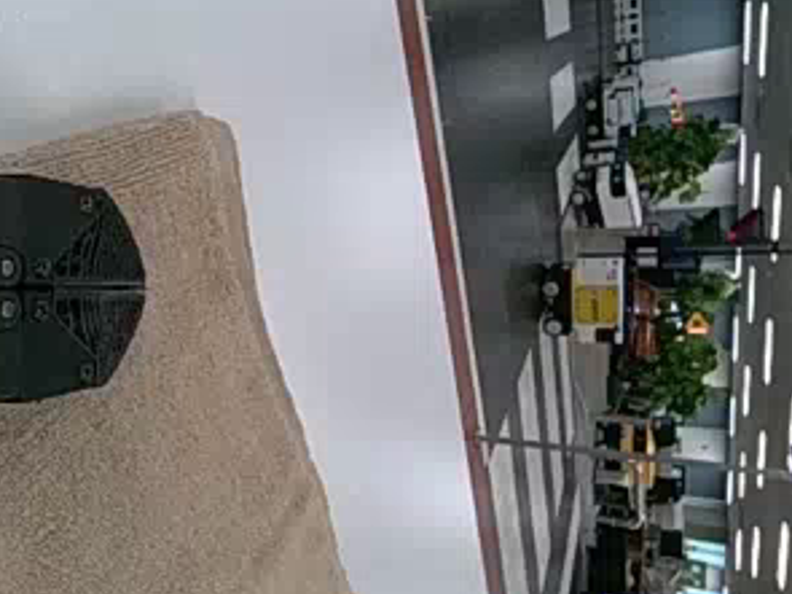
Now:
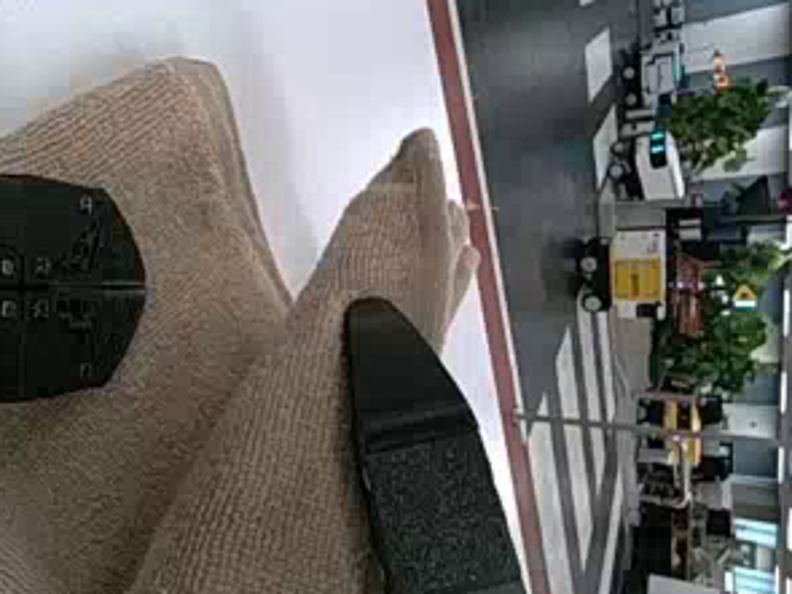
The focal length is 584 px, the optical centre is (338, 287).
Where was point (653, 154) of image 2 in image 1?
[614, 183]
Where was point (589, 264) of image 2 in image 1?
[551, 289]
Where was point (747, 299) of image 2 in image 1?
[699, 326]
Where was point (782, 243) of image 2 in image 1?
[732, 272]
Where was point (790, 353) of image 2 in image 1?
[739, 379]
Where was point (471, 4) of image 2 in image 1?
[441, 33]
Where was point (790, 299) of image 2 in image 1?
[739, 327]
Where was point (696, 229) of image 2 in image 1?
[653, 257]
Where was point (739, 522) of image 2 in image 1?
[691, 543]
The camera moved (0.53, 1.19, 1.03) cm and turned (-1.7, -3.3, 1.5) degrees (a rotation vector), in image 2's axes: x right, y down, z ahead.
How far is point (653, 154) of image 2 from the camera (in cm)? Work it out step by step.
Same point in image 1: (614, 183)
Lens distortion: small
Without the rotation = (614, 183) rotated by (1.7, 3.3, -1.5) degrees = (655, 154)
Parallax in x = 655 − 653 = 2 px, too small to triangulate
Estimated depth ≈ 661.3 cm
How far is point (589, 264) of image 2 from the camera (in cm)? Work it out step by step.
Same point in image 1: (551, 289)
Lens distortion: small
Without the rotation = (551, 289) rotated by (1.7, 3.3, -1.5) degrees = (590, 265)
Parallax in x = 590 − 589 = 1 px, too small to triangulate
Estimated depth ≈ 525.7 cm
